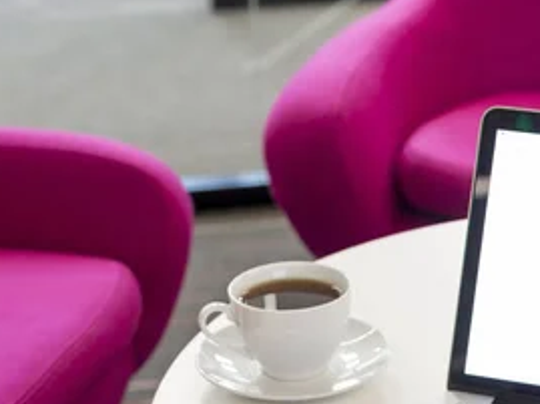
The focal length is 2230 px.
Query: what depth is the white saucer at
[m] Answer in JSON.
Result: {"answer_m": 1.60}
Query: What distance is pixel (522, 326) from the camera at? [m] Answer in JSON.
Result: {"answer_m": 1.58}
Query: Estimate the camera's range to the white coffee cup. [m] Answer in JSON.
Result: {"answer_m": 1.58}
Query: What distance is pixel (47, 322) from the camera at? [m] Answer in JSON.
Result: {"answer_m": 1.91}
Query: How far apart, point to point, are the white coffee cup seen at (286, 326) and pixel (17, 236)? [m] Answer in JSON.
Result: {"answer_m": 0.59}
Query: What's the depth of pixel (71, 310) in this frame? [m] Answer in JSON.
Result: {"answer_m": 1.94}
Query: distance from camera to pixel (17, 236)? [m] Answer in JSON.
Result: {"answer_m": 2.09}
